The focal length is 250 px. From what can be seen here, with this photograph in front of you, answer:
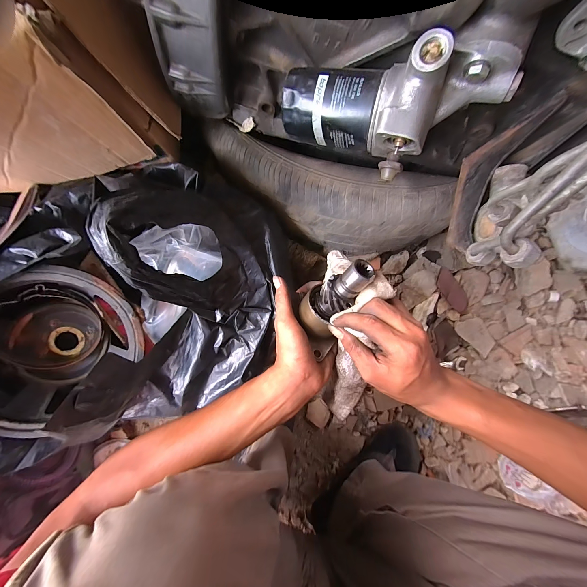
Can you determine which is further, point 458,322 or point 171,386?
point 458,322

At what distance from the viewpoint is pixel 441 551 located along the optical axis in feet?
0.872

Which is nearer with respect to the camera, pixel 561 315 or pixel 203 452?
pixel 203 452

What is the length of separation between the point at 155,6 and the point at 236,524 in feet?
1.552

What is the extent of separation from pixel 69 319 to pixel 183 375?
17.8cm

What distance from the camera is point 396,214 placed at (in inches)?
16.59

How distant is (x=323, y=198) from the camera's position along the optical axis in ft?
1.337

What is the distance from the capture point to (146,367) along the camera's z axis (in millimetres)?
353

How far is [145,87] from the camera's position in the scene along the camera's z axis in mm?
319

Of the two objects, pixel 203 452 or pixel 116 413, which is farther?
pixel 116 413

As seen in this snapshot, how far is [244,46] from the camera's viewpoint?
0.315 m

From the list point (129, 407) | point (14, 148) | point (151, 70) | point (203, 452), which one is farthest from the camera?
point (129, 407)

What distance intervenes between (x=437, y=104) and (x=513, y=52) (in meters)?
0.062

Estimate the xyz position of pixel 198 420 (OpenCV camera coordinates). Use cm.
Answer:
(-10.4, 14.0, 27.5)

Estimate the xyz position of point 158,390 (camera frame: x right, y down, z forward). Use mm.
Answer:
(-221, 158, 409)

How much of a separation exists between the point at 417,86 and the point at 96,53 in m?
0.324

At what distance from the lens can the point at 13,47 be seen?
21.0 cm

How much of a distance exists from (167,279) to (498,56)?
1.271ft

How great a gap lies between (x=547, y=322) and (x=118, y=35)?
3.009ft

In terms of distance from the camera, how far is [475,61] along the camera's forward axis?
232mm

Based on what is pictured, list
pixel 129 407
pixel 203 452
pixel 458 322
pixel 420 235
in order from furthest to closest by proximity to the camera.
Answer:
1. pixel 458 322
2. pixel 420 235
3. pixel 129 407
4. pixel 203 452

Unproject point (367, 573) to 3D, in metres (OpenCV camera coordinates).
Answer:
(0.092, 0.345, 0.309)

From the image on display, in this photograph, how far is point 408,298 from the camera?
556 mm
